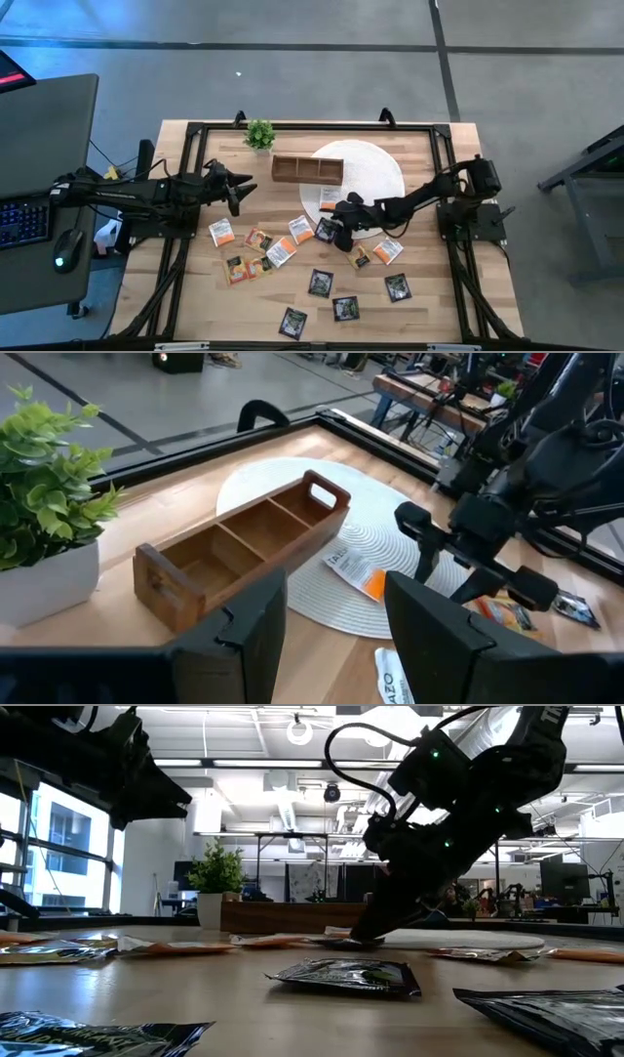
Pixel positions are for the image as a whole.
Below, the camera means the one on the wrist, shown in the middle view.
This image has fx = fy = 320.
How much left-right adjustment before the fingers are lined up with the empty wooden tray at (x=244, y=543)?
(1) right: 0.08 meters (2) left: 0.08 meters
(2) left: 0.08 meters
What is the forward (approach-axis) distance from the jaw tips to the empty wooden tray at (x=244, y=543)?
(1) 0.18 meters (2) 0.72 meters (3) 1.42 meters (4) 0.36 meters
(1) 0.18 meters
